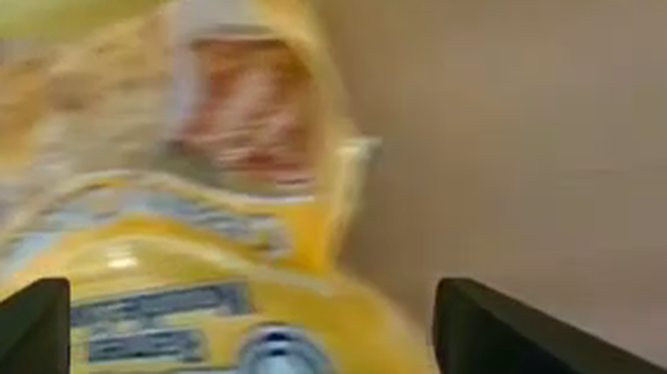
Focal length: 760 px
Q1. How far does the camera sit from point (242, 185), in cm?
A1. 16.1

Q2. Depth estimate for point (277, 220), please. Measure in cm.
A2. 16.1

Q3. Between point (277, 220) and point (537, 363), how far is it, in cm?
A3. 8.2

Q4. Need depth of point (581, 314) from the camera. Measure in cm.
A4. 18.7

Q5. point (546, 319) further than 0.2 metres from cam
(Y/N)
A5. N.

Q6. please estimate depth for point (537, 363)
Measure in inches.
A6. 3.4

